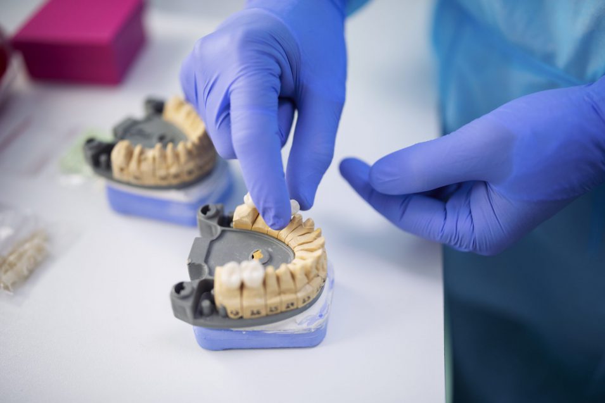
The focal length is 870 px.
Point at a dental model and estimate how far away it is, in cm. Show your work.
Pixel: (156, 147)
Opposite edges: (88, 161), (208, 138)
Span in pixels = √((208 − 88)² + (161 − 138)²) = 122 px
Actual span ≈ 6.6 cm
Depth = focal length × actual span / span in pixels = 870 × 6.6 / 122 = 47.1 cm
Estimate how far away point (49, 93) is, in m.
0.575
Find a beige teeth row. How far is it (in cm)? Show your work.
Pixel: (275, 280)
Opposite edges: (216, 305), (320, 235)
Span in pixels = √((320 − 216)² + (305 − 235)²) = 125 px
Actual span ≈ 5.8 cm
Depth = focal length × actual span / span in pixels = 870 × 5.8 / 125 = 40.4 cm
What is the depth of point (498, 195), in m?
0.425
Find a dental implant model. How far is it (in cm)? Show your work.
Pixel: (254, 281)
Opposite edges: (177, 283), (332, 288)
Span in pixels = √((332 − 177)² + (288 − 283)²) = 155 px
Actual span ≈ 7.3 cm
Depth = focal length × actual span / span in pixels = 870 × 7.3 / 155 = 41.0 cm
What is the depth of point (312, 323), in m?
0.411
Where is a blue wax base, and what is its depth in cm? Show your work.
Pixel: (278, 331)
Opposite edges: (199, 346), (329, 313)
Span in pixels = √((329 − 199)² + (346 − 313)²) = 134 px
Actual span ≈ 6.3 cm
Depth = focal length × actual span / span in pixels = 870 × 6.3 / 134 = 40.9 cm
